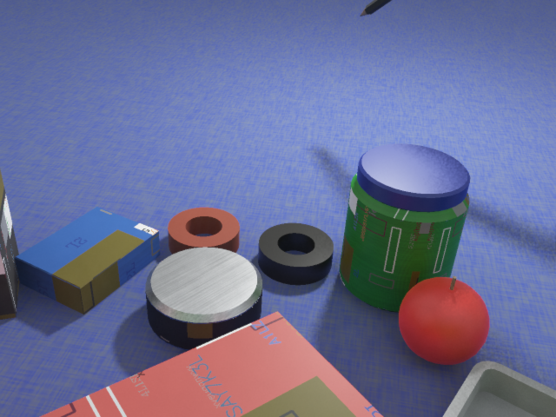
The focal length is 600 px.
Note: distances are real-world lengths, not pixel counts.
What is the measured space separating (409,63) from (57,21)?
0.64 metres

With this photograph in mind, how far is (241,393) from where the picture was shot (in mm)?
311

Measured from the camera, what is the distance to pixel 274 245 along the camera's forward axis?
1.652 feet

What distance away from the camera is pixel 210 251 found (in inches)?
18.30

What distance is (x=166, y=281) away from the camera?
1.417 feet

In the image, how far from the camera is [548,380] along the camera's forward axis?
16.42 inches

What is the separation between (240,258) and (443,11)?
1.05 meters

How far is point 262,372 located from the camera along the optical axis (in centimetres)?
32.4

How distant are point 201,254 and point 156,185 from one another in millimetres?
177

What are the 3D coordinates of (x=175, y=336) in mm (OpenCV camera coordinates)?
(-70, 88, 414)

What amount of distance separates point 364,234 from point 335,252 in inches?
3.66

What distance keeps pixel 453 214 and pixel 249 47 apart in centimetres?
68.0

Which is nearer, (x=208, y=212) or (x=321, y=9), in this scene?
(x=208, y=212)

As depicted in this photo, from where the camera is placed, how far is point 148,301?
0.42m

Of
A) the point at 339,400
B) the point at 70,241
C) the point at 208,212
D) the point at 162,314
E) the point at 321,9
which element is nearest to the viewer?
the point at 339,400

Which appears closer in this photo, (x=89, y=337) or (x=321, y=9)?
(x=89, y=337)

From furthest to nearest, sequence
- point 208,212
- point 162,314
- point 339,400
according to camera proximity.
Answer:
1. point 208,212
2. point 162,314
3. point 339,400

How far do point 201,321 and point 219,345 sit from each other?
0.07 meters

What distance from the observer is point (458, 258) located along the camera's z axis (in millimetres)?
534

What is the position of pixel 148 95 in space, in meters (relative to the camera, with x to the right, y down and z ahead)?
(-0.177, -0.153, 0.815)

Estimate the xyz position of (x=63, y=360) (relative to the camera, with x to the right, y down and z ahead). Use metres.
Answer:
(-0.146, 0.104, 0.409)

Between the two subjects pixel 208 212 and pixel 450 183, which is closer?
pixel 450 183

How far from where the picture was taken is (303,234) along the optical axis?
1.707 ft
